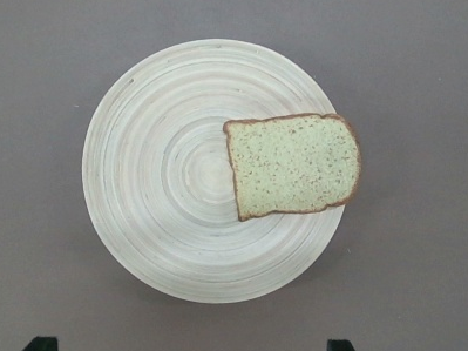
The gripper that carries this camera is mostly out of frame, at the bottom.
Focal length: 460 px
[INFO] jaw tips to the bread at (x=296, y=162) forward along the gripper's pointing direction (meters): 0.343
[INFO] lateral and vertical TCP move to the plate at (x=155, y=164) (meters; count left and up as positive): [0.070, 0.043]
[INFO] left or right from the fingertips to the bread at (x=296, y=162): right
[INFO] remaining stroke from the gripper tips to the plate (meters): 0.375
